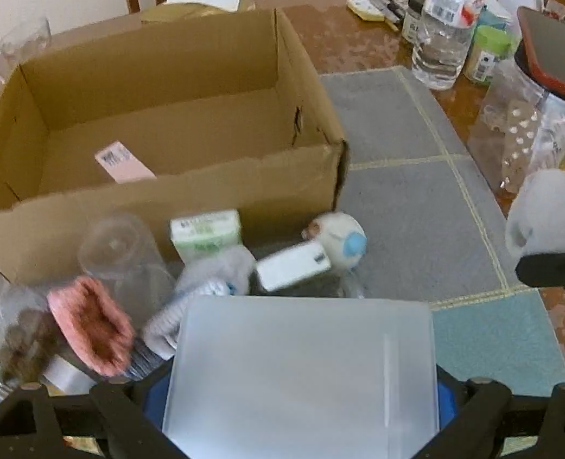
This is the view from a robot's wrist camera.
The range from the camera to the translucent plastic container at (304,376) is 11.3 cm.
The distance from the camera to the cardboard box at (154,203) comes out to 25.4 cm.
Comparing the spot at pixel (524,275) and the spot at pixel (205,110), the smaller distance from the camera belongs to the spot at pixel (524,275).
The distance between the lens and the spot at pixel (88,314) is 21.4 cm.
Between the spot at pixel (324,48) and the spot at pixel (426,260), the one more in the foreground is the spot at pixel (426,260).
